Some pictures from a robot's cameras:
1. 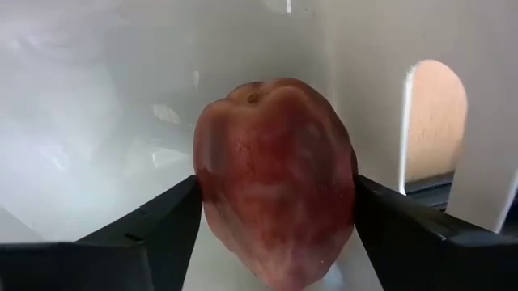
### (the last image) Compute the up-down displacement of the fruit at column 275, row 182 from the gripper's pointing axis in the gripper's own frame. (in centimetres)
Just 1.7 cm up.

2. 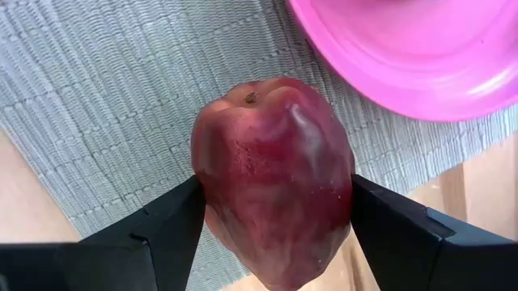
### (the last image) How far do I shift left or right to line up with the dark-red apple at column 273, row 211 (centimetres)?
Around 0.5 cm to the left.

